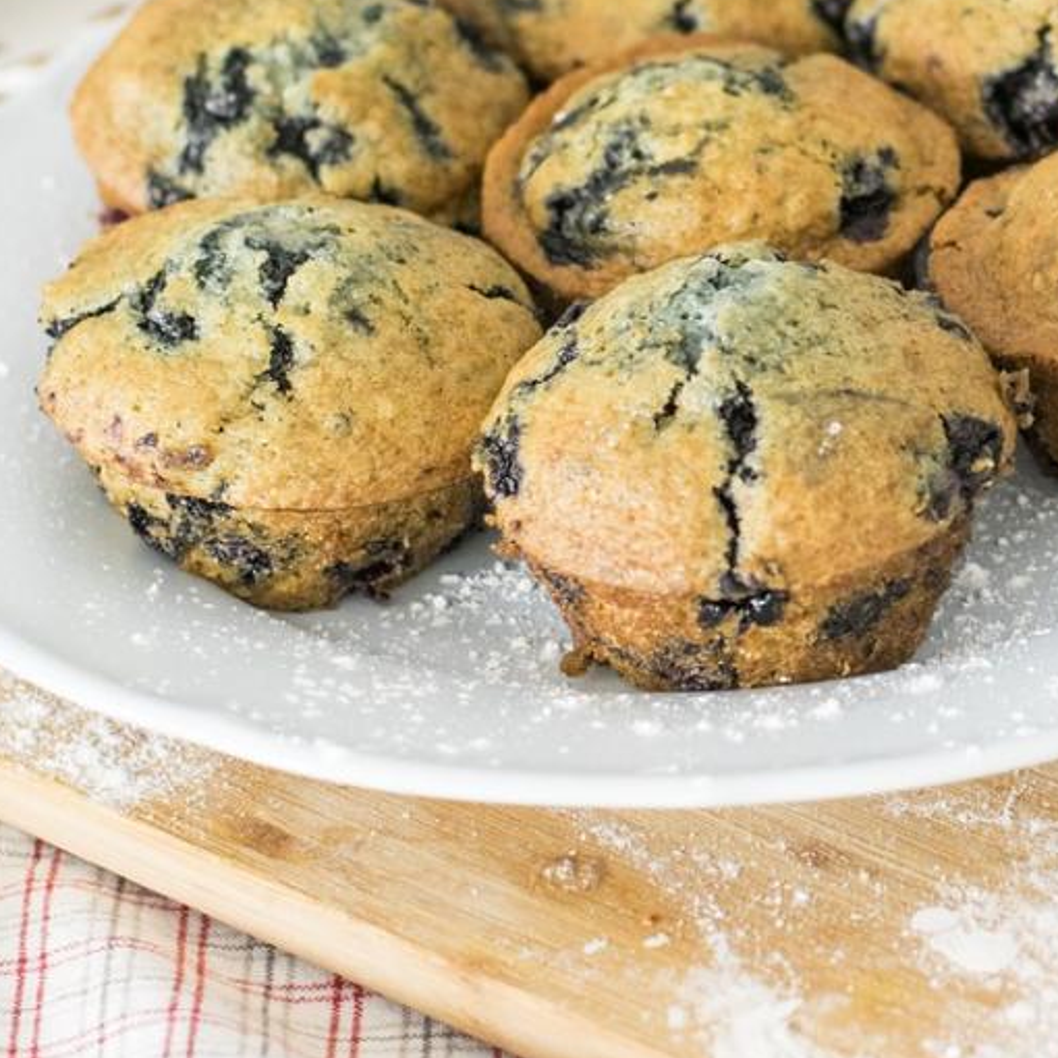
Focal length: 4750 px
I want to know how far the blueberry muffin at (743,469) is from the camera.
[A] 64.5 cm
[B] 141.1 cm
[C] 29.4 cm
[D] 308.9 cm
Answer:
[A]
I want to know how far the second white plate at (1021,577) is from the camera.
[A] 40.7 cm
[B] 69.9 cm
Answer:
[B]
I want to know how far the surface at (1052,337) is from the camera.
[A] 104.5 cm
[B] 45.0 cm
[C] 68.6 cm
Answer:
[C]
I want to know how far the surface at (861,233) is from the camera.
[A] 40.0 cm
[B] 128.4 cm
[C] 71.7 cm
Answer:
[C]
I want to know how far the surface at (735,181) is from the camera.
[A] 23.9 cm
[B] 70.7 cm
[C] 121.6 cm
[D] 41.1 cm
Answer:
[B]
